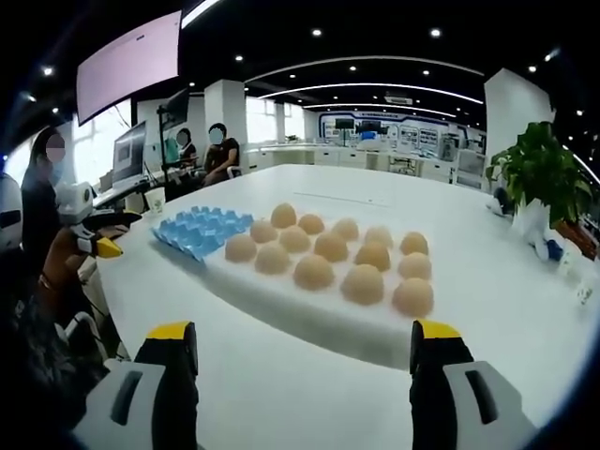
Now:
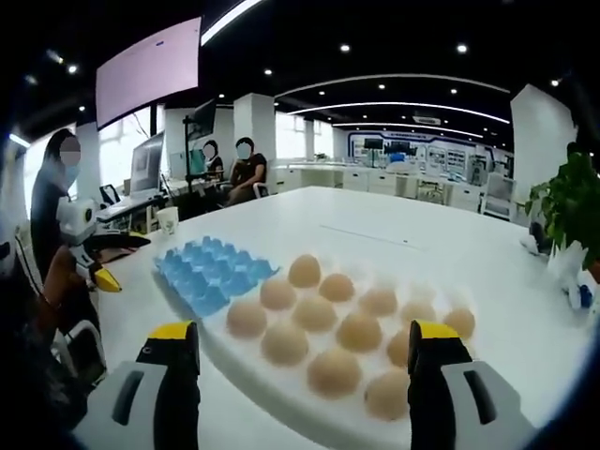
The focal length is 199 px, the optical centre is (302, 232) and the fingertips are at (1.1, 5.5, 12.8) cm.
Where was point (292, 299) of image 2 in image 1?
[275, 234]
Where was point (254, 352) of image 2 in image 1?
[250, 269]
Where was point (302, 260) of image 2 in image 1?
[280, 208]
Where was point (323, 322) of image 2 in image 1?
[302, 246]
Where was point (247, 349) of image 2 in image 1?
[243, 268]
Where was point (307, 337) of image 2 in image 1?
[290, 256]
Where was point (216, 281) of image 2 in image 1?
[211, 232]
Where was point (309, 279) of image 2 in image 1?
[288, 222]
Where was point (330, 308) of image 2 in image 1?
[306, 238]
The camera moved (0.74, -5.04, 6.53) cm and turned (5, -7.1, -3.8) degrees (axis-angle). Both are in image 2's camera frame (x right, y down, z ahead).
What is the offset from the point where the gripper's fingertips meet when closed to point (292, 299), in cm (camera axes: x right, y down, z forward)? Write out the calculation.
In image 1: (275, 234)
Lens distortion: small
Without the rotation = (275, 234) rotated by (-5, 7.1, 3.8) degrees = (299, 250)
Parallax in y = 250 - 299 = -49 px
Pixels from centre = 250 - 232 = 18 px
Depth = (focal length * move down - pixels from centre * move ahead) / parallax = (199 * (-5.04) - 18 * 6.53) / (-49) = (-1002.96 - 117.54) / (-49) = -1120.5 / (-49) = 22.9 cm
Right of the camera: about -1.3 cm
Down from the camera: about 8.0 cm
Offset = (right, down, depth) - fingertips = (-1.3, 8.0, 22.9) - (1.1, 5.5, 12.8) = (-2.4, 2.5, 10.1) cm
Between the fingers? no
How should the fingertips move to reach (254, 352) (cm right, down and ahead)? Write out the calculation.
In image 1: (250, 269)
Lens distortion: too large to triangulate
Depth: about 15.3 cm
Right of the camera: about -4.4 cm
Down from the camera: about 10.9 cm
Offset = (right, down, depth) - fingertips = (-4.4, 10.9, 15.3) - (1.1, 5.5, 12.8) = (-5.5, 5.4, 2.5) cm
Between the fingers? no
